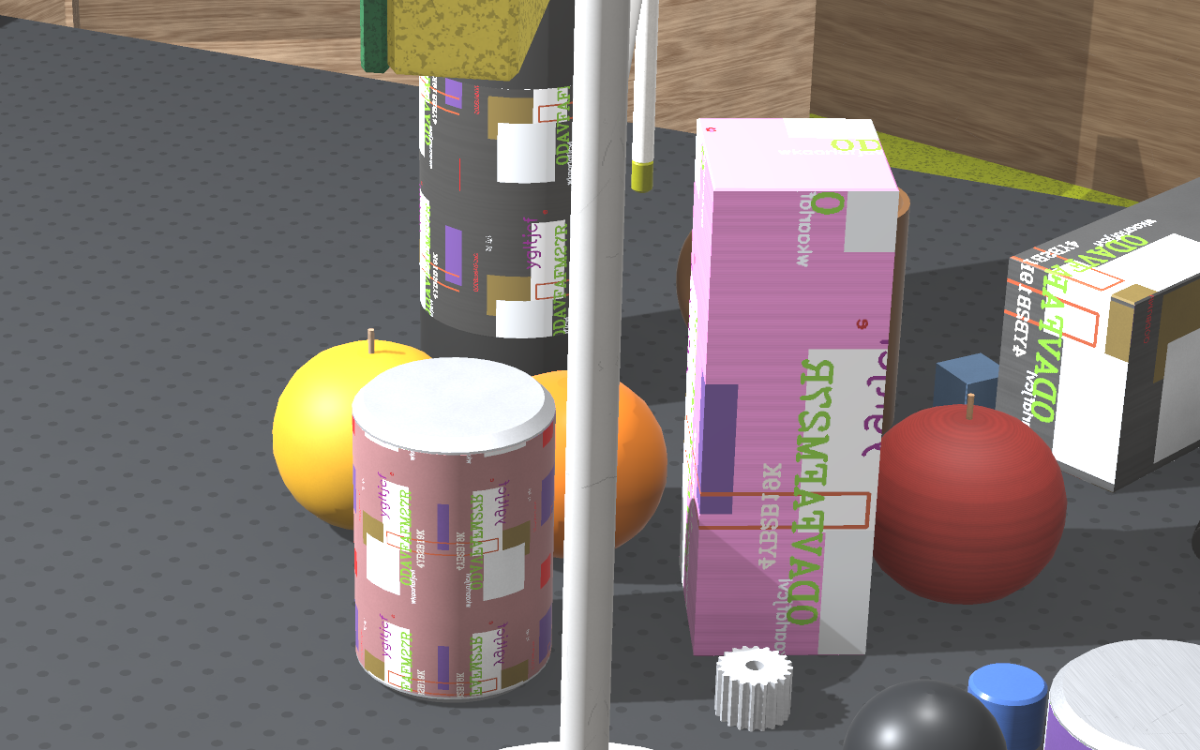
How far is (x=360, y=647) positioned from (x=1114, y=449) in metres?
0.345

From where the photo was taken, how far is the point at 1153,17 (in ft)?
12.322

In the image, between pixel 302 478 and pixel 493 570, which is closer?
pixel 493 570

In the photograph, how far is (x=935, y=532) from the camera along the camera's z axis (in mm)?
1095

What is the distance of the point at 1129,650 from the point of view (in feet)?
3.408

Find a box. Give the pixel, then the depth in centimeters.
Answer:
(785, 382), 104.6 centimeters

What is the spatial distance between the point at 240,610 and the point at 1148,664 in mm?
348

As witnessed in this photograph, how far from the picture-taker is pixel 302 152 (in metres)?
1.559

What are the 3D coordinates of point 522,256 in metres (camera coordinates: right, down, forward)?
(-0.033, -0.051, 1.239)

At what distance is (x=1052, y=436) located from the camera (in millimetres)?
1238

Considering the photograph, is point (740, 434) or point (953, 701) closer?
point (953, 701)

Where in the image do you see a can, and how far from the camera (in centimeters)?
(454,528), 102.5 centimeters

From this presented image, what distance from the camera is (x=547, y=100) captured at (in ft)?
3.969

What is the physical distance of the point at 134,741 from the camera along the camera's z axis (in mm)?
1034

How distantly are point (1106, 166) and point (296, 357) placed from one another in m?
2.692

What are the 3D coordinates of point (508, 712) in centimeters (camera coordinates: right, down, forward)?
(-3.4, 12.4, 105.7)

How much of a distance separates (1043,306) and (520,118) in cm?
23.6

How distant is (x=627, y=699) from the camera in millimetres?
1066

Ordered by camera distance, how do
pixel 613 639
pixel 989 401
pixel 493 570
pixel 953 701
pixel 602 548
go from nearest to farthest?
pixel 602 548 < pixel 953 701 < pixel 493 570 < pixel 613 639 < pixel 989 401
